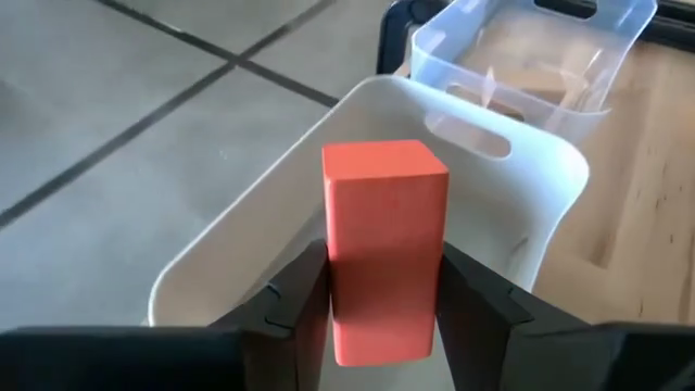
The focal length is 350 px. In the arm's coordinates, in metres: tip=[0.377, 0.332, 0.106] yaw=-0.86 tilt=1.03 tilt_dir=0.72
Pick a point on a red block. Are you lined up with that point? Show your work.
Red block: pixel (386, 244)
Where the gripper would land if it went straight down: (382, 260)
Gap right in the picture ≈ 0.000 m
Gap up in the picture ≈ -0.008 m (as if seen from straight overhead; perspective puts the point's pixel above the landing spot)
Picture right, in the arm's axes = (cos(yaw), sin(yaw)) = (cos(-0.86), sin(-0.86)) = (0.652, -0.758)
Picture up, in the arm's axes = (-sin(yaw), cos(yaw)) = (0.758, 0.652)
Move = gap right × picture right + gap up × picture up = 0.000 × (0.652, -0.758) + (-0.008) × (0.758, 0.652) = (-0.006, -0.005) m
New position = tip + move = (0.377, 0.332) + (-0.006, -0.005) = (0.371, 0.327) m
Distance to move = √((-0.006)² + (-0.005)²) = 0.008 m
Lined up (within 0.02 m)? 0.008 < 0.02, so yes
